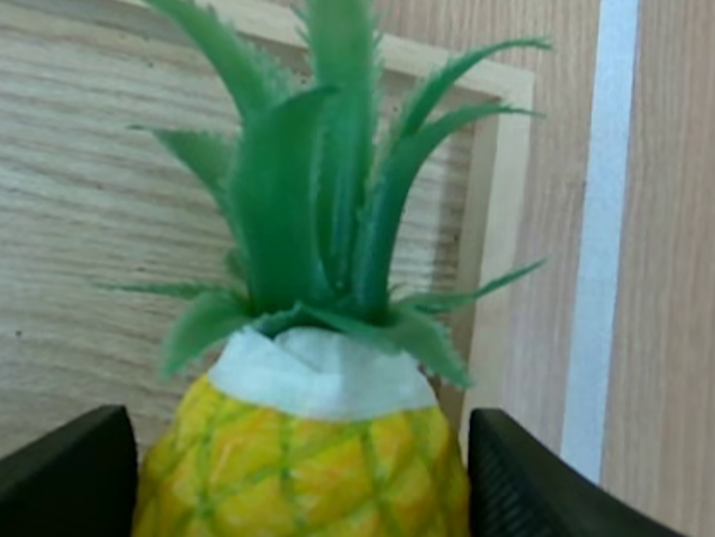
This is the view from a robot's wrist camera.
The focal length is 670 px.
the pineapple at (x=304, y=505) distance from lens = 91 mm
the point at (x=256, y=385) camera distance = 100 mm
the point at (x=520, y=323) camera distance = 172 mm
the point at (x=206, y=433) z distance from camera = 100 mm
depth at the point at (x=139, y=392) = 143 mm
